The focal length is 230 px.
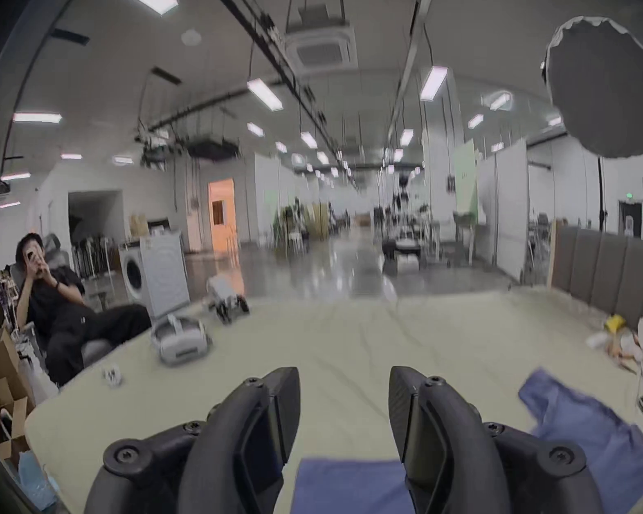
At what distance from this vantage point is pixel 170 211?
252.92 inches

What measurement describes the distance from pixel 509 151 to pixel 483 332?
2998 mm

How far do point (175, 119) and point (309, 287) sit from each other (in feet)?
18.04

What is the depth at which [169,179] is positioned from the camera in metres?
6.35

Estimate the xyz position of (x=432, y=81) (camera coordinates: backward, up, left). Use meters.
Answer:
(-3.156, 3.313, -1.937)

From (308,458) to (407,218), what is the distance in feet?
13.60

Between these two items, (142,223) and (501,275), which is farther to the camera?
(501,275)

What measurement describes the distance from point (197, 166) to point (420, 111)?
23.249ft

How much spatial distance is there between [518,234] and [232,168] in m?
7.37

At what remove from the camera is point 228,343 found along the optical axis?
2.387 feet

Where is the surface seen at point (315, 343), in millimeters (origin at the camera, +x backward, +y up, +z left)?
(-705, -273, 22)

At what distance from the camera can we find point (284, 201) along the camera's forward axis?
23.823 ft

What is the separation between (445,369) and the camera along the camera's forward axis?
19.29 inches

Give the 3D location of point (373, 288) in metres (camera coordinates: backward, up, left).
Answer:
(-2.801, -0.392, -0.644)

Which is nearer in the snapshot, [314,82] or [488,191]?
[488,191]

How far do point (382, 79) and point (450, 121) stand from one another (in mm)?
2134

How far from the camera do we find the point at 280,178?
283.13 inches

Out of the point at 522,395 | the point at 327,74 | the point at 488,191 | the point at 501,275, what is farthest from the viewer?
the point at 327,74

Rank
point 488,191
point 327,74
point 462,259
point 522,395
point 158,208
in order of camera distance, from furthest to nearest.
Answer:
point 158,208 > point 327,74 > point 462,259 > point 488,191 > point 522,395

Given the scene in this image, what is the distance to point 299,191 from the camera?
729.1cm

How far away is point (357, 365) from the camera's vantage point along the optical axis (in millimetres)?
566

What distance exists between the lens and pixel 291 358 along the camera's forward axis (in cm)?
62.5

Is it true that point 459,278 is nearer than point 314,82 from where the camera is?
Yes
